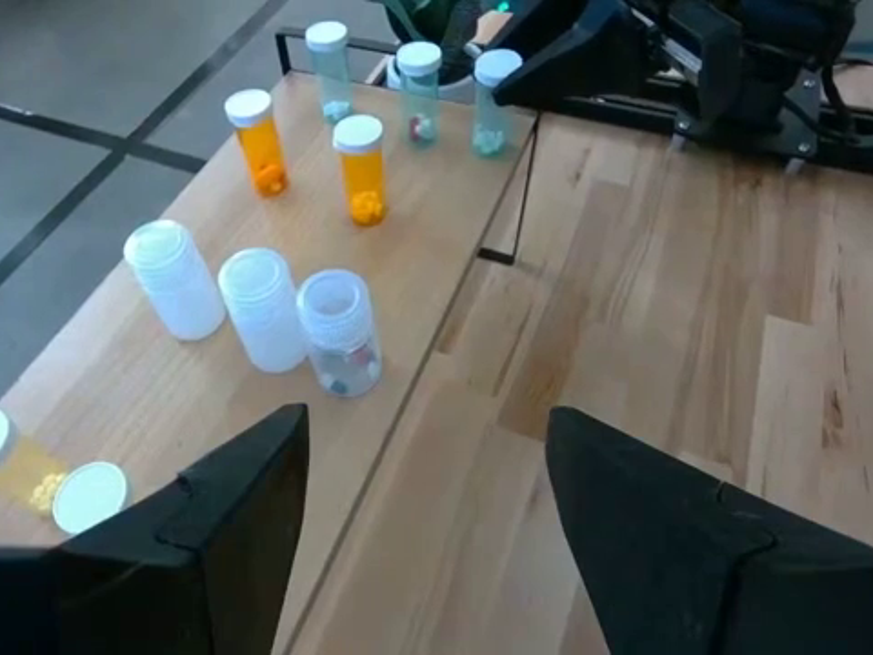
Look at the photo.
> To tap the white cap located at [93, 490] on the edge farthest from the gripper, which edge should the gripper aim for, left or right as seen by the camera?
left
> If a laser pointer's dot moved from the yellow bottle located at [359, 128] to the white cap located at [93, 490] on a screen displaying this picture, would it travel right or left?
left
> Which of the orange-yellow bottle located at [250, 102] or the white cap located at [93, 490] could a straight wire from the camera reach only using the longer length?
the orange-yellow bottle
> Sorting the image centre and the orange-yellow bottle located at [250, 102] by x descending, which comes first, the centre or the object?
the centre
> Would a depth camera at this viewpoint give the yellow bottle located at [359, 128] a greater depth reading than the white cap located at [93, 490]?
yes
